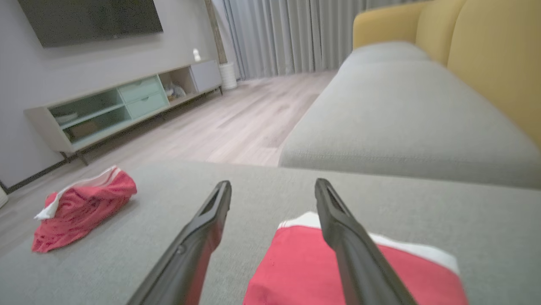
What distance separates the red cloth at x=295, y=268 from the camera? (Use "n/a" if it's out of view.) That's 0.17 m.
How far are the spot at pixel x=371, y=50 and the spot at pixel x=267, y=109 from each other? Around 1.00 m.
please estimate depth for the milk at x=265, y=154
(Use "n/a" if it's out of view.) n/a
